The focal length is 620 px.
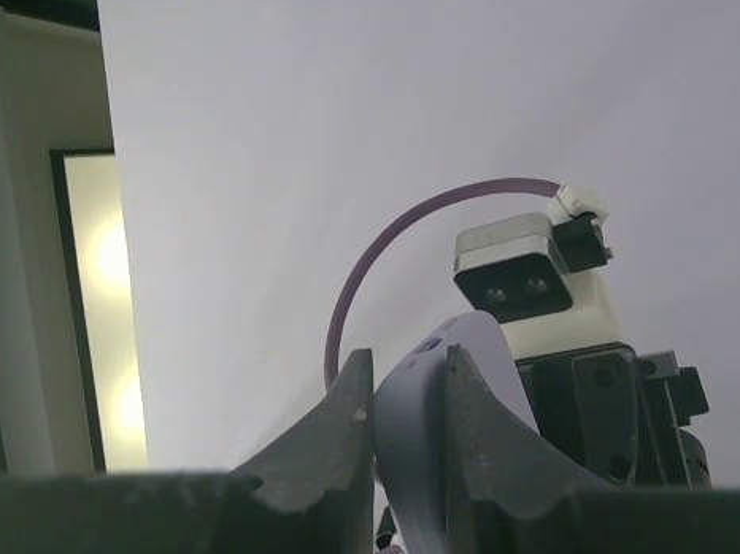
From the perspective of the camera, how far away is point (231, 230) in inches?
34.25

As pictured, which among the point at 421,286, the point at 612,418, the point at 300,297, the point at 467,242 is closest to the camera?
the point at 612,418

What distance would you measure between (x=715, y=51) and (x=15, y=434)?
7.665 feet

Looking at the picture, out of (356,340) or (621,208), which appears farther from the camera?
(356,340)

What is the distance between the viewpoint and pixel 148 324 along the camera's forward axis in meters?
0.955

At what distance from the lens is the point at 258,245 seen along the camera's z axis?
0.860m

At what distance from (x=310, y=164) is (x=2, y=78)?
59.54 inches

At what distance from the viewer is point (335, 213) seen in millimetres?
812

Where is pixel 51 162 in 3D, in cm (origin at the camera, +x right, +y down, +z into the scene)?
(-107.2, -38.6, 217.8)

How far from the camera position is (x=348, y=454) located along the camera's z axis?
0.083 metres

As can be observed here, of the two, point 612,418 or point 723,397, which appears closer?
point 612,418

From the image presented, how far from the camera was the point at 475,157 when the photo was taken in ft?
2.416

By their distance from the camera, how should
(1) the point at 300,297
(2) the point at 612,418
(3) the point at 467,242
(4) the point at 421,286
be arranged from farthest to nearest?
1. (1) the point at 300,297
2. (4) the point at 421,286
3. (3) the point at 467,242
4. (2) the point at 612,418

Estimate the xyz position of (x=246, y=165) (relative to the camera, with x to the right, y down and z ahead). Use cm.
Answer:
(-16.2, -14.7, 84.0)

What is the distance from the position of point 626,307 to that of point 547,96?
265 mm

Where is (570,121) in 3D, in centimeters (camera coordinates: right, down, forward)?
(23.0, -17.8, 69.2)

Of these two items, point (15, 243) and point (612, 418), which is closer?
point (612, 418)

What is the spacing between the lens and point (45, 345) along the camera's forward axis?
2.154 meters

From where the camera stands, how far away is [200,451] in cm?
97.6

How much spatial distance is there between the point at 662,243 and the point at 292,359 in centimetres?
50.9

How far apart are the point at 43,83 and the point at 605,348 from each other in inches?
89.09

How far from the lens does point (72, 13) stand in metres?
1.989

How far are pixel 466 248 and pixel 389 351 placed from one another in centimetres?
58.3
